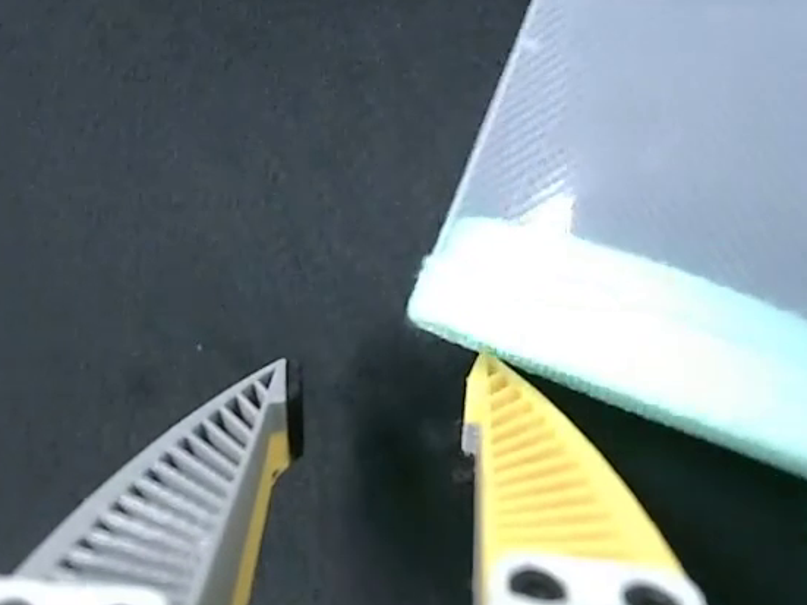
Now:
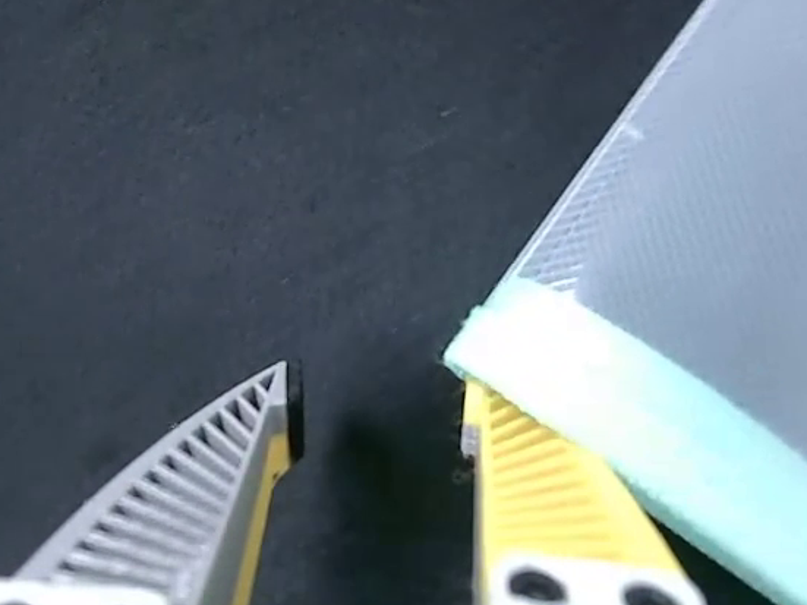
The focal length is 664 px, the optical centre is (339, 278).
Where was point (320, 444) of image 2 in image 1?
[349, 340]
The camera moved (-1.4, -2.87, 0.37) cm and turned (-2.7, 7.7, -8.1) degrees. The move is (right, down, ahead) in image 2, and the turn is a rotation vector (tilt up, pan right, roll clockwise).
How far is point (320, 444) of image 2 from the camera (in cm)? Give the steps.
Same point in image 1: (349, 340)
Lens distortion: small
Without the rotation = (349, 340) rotated by (2.7, -7.7, 8.1) degrees = (253, 303)
Parallax in y = 303 − 444 = -141 px
Pixels from centre = 303 − 278 = 25 px
Depth = (focal length × move down − pixels from centre × move ahead) / parallax = (664 × (-2.87) − 25 × 0.37) / (-141) = (-1905.68 − 9.25) / (-141) = -1914.93 / (-141) = 13.6 cm
